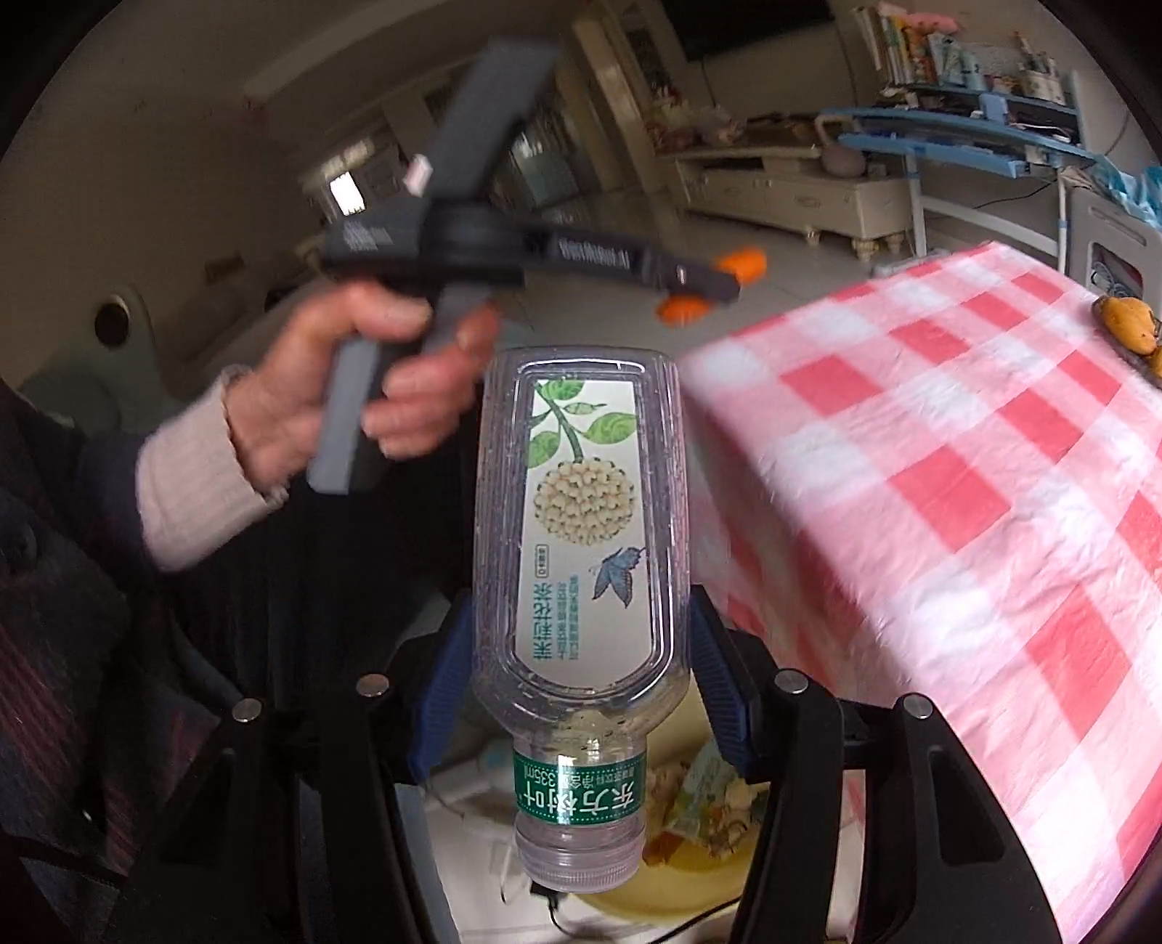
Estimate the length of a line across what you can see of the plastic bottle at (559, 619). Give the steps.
Actual span ≈ 5.1 cm
Edge pixels: (475, 619), (687, 621)
Span in pixels = sqrt((687 - 475)^2 + (621 - 619)^2) = 212 px
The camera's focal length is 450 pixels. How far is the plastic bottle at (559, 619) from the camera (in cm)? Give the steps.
Depth = focal length * actual span / span in pixels = 450 * 5.1 / 212 = 10.8 cm
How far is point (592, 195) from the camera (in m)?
3.88
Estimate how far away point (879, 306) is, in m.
0.29
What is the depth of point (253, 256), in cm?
186.1
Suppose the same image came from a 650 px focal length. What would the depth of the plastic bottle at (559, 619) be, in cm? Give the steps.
Depth = focal length * actual span / span in pixels = 650 * 5.1 / 212 = 15.6 cm
